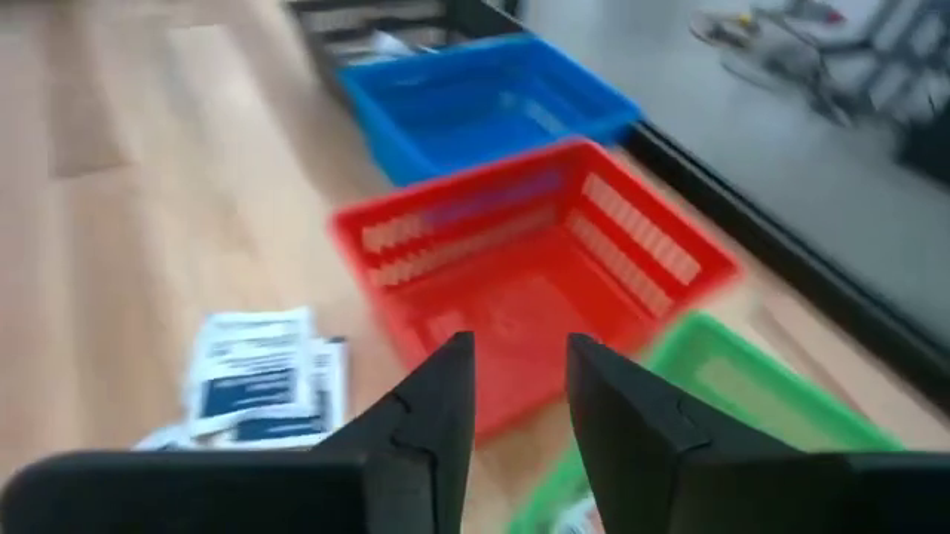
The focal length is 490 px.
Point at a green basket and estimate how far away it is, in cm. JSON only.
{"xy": [704, 358], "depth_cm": 19.5}
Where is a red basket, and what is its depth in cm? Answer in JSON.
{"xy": [532, 249], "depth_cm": 28.1}
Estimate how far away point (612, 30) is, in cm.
280.5
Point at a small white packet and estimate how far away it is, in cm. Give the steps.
Pixel: (253, 364)
Edges: (188, 375), (310, 368)
Size in the image = sqrt((310 - 188)**2 + (375 - 368)**2) = 122 px
True size ~ 5.0 cm
Depth = focal length * true size / size in the image = 490 * 5.0 / 122 = 20.1 cm
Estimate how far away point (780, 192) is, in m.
1.88
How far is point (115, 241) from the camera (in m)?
0.25
